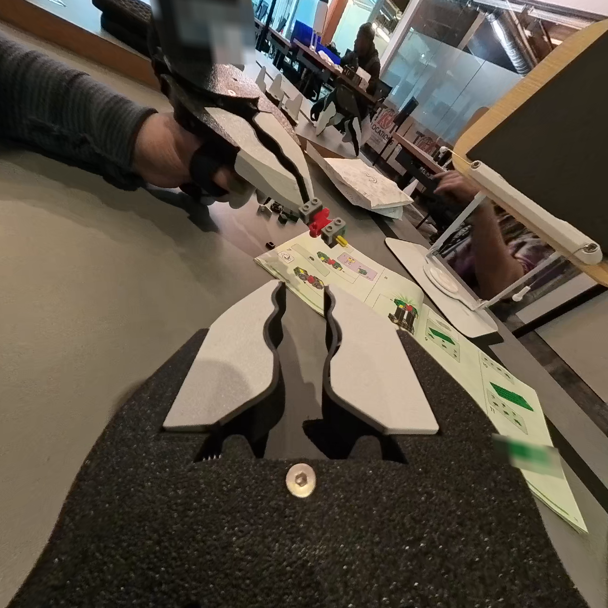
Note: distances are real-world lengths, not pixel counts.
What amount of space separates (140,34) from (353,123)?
493 millimetres

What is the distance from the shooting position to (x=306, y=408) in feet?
0.59

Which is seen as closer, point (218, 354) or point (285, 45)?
point (218, 354)

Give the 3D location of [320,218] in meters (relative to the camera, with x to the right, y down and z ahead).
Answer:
(0.012, -0.060, 0.181)

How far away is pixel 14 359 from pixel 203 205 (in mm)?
205

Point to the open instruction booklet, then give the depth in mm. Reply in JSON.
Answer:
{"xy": [361, 282], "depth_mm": 321}

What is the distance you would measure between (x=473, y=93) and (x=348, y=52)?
1.86m

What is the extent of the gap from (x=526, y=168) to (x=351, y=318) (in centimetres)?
44.4

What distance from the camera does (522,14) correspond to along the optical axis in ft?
10.41

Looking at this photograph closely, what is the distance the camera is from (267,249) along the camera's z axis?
11.05 inches

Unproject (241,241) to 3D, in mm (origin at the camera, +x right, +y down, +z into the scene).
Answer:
(-65, -66, 267)

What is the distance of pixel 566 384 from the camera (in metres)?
2.39

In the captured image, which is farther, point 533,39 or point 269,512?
point 533,39

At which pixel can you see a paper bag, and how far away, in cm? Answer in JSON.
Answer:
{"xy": [361, 183], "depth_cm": 48.4}

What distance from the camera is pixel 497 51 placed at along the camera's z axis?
339.0cm

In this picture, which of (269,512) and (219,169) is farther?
(219,169)

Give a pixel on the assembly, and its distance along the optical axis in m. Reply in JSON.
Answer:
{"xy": [324, 222], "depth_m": 0.180}

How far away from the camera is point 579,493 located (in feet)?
0.87

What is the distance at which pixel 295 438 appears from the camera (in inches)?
6.39

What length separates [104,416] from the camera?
12.4 cm
